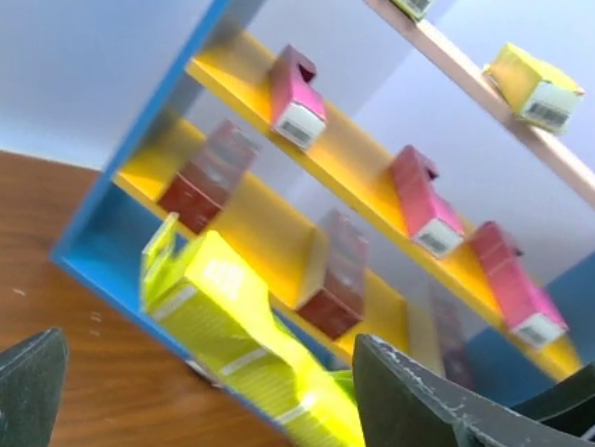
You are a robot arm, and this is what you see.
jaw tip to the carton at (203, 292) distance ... 5.8 centimetres
